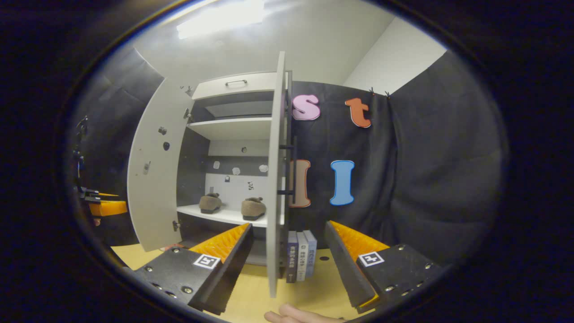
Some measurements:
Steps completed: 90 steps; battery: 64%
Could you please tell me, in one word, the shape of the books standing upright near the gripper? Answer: Rectangular
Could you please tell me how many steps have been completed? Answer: 90 steps
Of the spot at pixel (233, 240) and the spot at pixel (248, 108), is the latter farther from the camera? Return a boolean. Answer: true
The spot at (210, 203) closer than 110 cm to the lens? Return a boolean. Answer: true
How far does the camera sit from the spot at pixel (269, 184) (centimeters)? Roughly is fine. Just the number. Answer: 24
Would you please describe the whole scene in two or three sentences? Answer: A white cabinet stands with its doors open, showing shelves with two brownish objects on one of them. To the right, colourful letter shapes hang against a black curtain, and a few books stand upright below. The two jaws of a gripper, with orange parts and printed markers, reach in from the bottom, and part of a person's hand is visible at the lower edge.
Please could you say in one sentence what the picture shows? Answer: The picture shows a wide-angle view from a gripper facing an open white cabinet, with decorative letters on a dark curtain beside it.
